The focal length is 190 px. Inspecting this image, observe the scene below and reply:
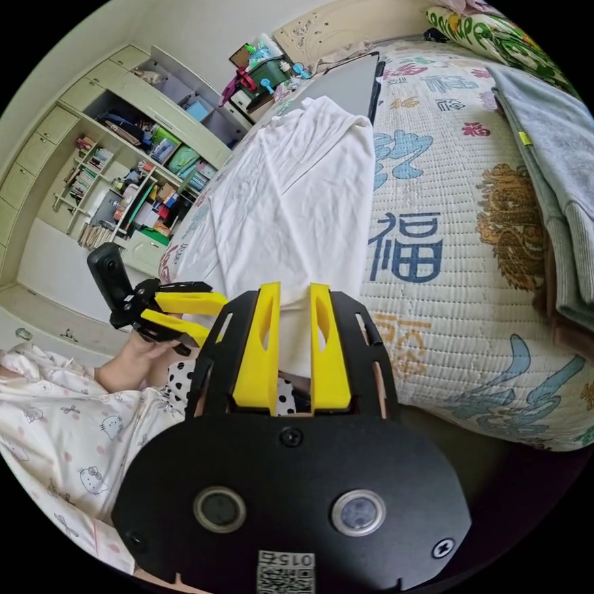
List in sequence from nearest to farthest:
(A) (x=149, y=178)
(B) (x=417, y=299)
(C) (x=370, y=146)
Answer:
(B) (x=417, y=299) < (C) (x=370, y=146) < (A) (x=149, y=178)

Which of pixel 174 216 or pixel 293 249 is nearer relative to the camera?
pixel 293 249

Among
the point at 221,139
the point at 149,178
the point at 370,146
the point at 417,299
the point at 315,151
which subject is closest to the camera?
the point at 417,299

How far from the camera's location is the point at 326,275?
10.32 inches

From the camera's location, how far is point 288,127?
567mm

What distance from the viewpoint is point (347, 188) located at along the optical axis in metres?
0.288

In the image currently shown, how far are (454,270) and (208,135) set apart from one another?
395.3cm

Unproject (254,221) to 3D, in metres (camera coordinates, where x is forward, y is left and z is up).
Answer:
(0.426, 0.100, 0.177)

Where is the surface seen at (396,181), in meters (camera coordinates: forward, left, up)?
(0.265, -0.168, 0.192)

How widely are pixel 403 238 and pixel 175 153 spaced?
370.1 centimetres

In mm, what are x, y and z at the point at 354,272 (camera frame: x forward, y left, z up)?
(245, -75, 32)

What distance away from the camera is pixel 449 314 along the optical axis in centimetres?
16.9

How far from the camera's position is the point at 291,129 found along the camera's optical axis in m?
0.538

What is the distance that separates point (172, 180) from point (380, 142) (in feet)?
10.947

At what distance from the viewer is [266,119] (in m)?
1.076

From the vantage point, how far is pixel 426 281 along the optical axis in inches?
7.67

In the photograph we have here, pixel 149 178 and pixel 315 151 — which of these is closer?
pixel 315 151

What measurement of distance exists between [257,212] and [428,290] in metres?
0.396

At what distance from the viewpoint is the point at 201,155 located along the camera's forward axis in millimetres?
2491

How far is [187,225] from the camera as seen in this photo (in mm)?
914

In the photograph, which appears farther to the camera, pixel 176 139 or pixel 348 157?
pixel 176 139

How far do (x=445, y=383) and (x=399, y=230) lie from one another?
0.203 meters

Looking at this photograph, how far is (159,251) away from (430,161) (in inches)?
130.67
